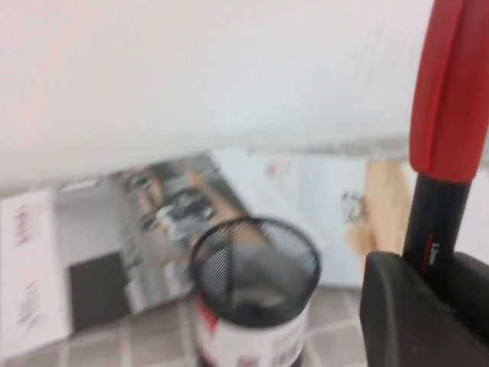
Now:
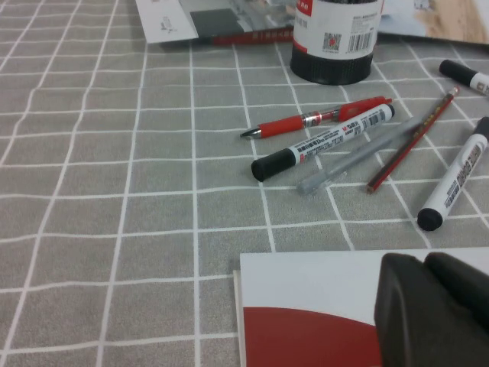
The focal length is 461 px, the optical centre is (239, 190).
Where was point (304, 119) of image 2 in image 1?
out of view
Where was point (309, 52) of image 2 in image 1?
[219, 364]
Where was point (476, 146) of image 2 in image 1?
out of view
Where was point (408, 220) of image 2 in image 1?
out of view
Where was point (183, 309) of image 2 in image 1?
out of view
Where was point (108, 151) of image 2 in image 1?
out of view
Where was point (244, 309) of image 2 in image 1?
out of view
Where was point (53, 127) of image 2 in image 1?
out of view
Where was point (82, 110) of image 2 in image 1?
out of view
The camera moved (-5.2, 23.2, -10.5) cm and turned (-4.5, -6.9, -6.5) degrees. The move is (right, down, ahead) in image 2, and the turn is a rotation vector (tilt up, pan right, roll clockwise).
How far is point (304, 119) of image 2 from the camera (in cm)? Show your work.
Match in image 1: out of view, so can't triangulate
Estimated depth ~ 39.4 cm
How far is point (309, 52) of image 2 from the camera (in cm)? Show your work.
Match in image 1: (219, 364)
Lens distortion: small
Without the rotation = (219, 364) rotated by (4.5, 6.9, 6.5) degrees = (257, 324)
Shift in y = 324 - 52 = 272 px
Pixels from centre = 324 - 190 = 134 px
Depth = (focal length * move down - pixels from centre * move ahead) / shift = (461 * 23.2 - 134 * (-10.5)) / 272 = (10695.2 - (-1407)) / 272 = 12102.2 / 272 = 44.5 cm
